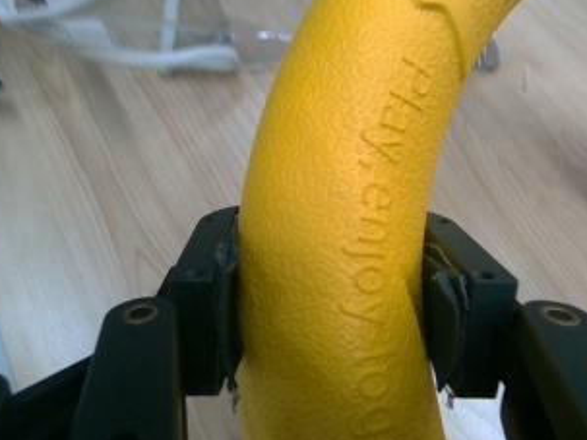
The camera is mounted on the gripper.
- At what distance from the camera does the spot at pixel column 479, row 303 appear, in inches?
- 2.8 in.
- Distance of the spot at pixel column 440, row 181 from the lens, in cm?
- 27.2 cm.
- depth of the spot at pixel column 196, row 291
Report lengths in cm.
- 7.2 cm.
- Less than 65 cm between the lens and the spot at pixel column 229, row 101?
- Yep.
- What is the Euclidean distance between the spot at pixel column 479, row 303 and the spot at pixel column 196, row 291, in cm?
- 4.8 cm.
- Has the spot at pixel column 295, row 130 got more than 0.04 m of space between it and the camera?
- Yep.
